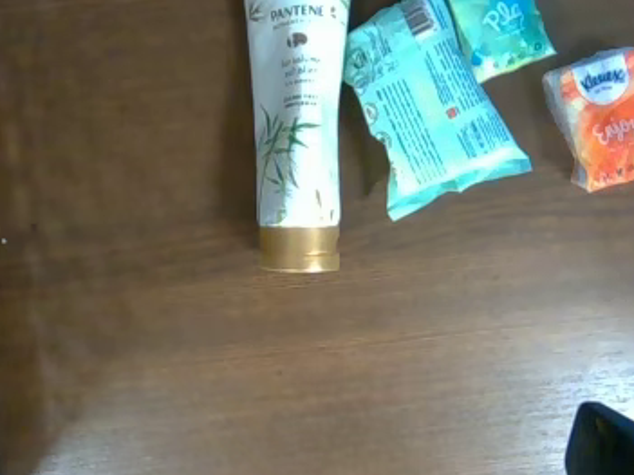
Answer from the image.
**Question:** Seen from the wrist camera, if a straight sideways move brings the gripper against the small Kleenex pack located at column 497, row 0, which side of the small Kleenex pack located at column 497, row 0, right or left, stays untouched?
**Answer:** Right

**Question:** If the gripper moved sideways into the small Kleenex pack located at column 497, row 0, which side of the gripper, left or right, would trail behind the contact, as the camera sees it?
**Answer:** Left

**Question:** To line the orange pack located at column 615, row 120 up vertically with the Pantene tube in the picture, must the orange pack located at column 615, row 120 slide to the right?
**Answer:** No

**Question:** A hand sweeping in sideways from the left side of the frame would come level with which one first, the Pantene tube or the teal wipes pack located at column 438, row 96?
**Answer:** The Pantene tube

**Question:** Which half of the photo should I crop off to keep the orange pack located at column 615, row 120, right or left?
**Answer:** Left

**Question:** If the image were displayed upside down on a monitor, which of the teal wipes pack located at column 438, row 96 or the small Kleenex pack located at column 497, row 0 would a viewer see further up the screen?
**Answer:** The teal wipes pack

